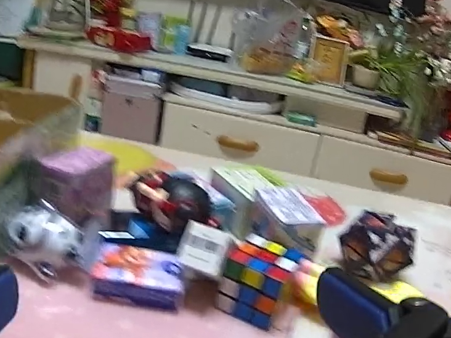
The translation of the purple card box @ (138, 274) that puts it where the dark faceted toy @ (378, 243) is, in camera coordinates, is 227 mm right, 10 mm up and 54 mm forward.
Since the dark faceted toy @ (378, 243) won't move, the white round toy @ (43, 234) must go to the right in the image to meet it.
